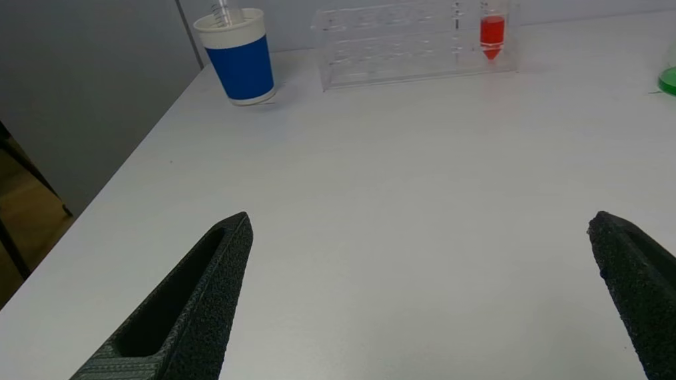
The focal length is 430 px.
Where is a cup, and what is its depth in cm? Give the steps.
Location: (236, 42)
Edge pixels: (211, 63), (268, 52)
Size in pixels = sqrt((268 - 211)^2 + (63 - 52)^2) = 58 px
True size: about 6.6 cm
Depth = focal length * true size / size in pixels = 430 * 6.6 / 58 = 48.9 cm
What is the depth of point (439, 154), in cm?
40.1
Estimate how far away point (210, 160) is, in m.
0.44
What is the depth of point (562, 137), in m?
0.40
